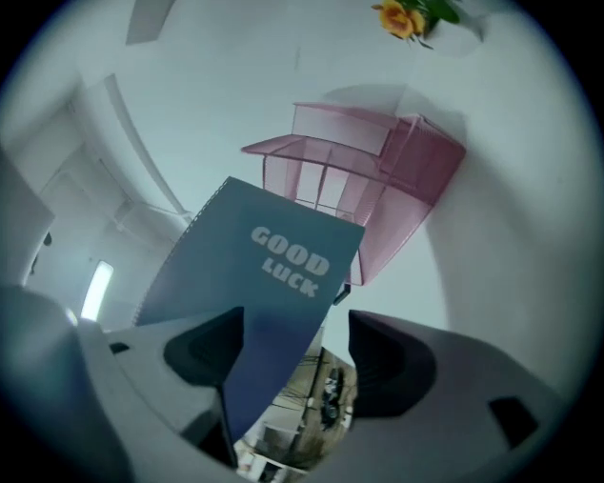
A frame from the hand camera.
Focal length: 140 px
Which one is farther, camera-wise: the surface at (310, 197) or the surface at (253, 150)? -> The surface at (310, 197) is deeper.
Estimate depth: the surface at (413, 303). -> Estimated at 17.4cm.
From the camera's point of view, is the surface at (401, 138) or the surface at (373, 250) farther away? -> I think the surface at (373, 250).
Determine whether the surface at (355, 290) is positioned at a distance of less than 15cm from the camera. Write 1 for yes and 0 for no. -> 0
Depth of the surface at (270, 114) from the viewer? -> The surface at (270, 114) sits about 38.9cm away.
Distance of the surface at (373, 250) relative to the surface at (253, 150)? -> ~29.6cm
